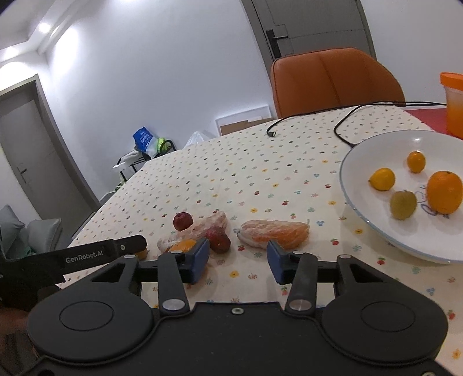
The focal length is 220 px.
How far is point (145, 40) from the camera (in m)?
1.372
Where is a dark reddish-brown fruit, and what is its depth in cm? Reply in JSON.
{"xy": [182, 219], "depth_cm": 25.3}
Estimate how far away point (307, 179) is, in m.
0.263
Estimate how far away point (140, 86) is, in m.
1.621
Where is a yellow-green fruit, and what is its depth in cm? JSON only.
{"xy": [402, 204], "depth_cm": 14.3}
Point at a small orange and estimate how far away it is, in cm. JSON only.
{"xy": [415, 161], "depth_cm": 18.2}
